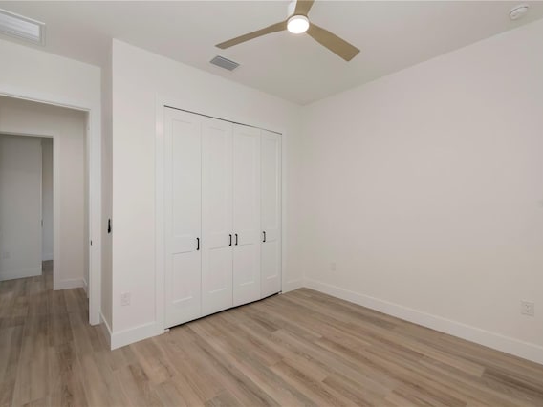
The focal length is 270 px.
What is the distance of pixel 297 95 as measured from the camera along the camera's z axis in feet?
12.6

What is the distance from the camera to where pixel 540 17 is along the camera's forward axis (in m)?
2.26

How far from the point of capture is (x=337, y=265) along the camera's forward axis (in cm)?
382

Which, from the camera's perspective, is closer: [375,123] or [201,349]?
[201,349]

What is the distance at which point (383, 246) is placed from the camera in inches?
131

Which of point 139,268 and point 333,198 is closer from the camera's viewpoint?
point 139,268

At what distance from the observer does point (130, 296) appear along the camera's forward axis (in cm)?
256

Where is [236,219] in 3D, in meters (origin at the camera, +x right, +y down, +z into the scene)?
(-0.46, 0.21, 3.46)

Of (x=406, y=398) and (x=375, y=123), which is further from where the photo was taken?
(x=375, y=123)

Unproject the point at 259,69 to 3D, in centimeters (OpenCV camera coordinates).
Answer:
(-14, -154, 307)

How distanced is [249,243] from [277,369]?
1.67m

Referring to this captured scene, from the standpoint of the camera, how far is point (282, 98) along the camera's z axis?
399 cm

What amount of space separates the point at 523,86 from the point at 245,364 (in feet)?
11.2

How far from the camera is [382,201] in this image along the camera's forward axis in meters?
3.34

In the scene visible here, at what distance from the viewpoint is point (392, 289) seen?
3241 millimetres

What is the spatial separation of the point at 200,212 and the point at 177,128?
97 cm

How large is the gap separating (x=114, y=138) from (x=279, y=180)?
2.22 m

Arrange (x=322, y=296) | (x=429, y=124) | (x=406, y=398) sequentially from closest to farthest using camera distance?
(x=406, y=398) → (x=429, y=124) → (x=322, y=296)

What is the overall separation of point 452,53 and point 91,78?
12.6 feet

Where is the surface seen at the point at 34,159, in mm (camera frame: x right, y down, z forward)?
(-4434, -832, 4922)

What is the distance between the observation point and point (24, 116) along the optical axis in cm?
380

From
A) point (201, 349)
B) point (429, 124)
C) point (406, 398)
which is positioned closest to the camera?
point (406, 398)

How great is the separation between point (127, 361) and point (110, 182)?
5.31 ft
